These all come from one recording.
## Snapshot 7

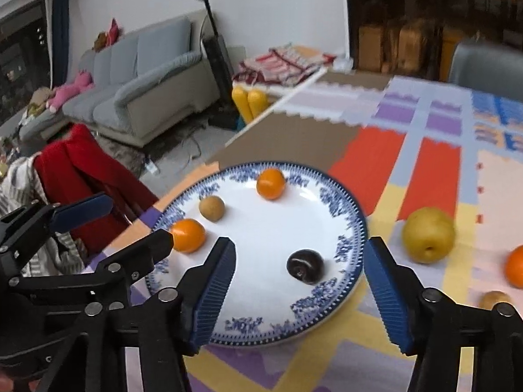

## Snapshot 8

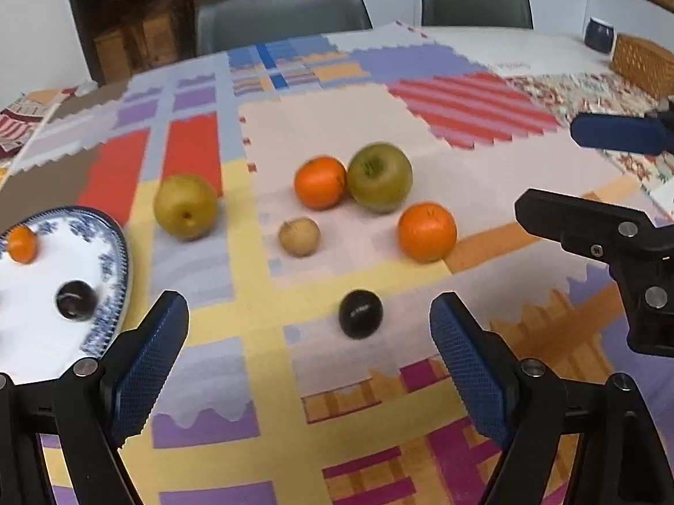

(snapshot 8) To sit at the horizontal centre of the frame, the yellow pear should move right.
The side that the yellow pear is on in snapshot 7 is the right.
